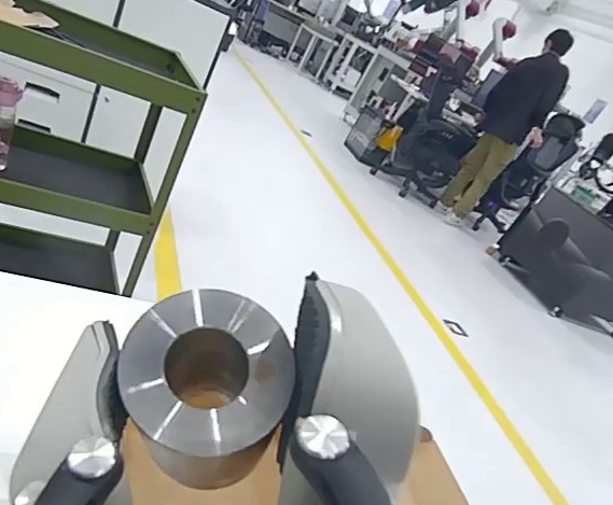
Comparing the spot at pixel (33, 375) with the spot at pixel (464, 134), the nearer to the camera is the spot at pixel (33, 375).
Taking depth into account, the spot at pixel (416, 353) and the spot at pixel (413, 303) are 43 centimeters apart.
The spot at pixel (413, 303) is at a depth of 252 centimeters.
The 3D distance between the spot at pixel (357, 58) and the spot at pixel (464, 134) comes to 220 centimeters.
